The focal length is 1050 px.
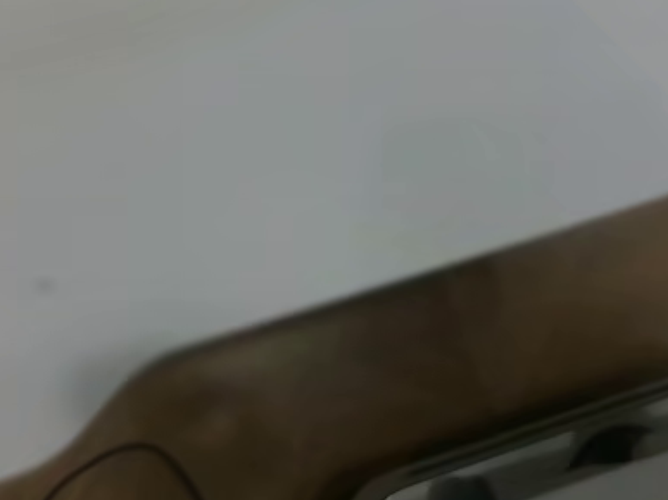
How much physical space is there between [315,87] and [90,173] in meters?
0.085

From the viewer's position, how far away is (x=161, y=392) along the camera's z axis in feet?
3.675

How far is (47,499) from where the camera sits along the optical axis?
1.084 m

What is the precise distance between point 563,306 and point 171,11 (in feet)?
2.966

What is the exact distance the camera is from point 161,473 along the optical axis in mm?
1108

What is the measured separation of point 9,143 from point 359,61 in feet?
0.413

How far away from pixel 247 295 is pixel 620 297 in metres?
0.932

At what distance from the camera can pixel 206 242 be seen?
14.62 inches

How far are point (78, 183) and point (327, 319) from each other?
0.803m

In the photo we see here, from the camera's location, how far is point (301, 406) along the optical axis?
114.4 centimetres

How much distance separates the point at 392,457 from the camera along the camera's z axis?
115.3 centimetres

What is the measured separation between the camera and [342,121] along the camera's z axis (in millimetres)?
385

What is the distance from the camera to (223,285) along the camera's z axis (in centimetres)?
37.0

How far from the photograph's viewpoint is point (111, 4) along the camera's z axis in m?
0.378

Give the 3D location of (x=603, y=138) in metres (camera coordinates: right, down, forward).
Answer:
(0.101, -0.042, 0.399)

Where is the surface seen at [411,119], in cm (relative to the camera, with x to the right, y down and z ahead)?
(2.8, -4.8, 38.9)

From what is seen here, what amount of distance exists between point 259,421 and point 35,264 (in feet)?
2.605

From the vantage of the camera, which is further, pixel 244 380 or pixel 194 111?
pixel 244 380

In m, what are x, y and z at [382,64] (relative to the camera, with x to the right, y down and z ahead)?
(0.018, -0.068, 0.390)

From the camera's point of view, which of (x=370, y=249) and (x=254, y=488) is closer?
(x=370, y=249)

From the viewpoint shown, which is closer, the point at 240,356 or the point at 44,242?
the point at 44,242
